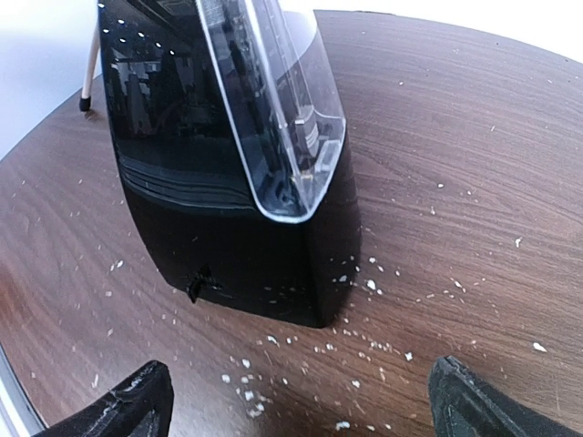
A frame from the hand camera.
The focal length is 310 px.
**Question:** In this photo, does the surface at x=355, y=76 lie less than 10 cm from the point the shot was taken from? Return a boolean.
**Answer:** false

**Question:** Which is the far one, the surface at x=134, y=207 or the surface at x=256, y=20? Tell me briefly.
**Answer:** My answer is the surface at x=134, y=207.

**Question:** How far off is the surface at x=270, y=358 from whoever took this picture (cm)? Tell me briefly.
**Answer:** The camera is 14.4 cm from the surface at x=270, y=358.

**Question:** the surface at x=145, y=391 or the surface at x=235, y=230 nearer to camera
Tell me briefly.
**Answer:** That's the surface at x=145, y=391.

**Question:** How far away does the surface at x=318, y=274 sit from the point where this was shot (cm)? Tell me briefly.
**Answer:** I'd say 12.4 cm.

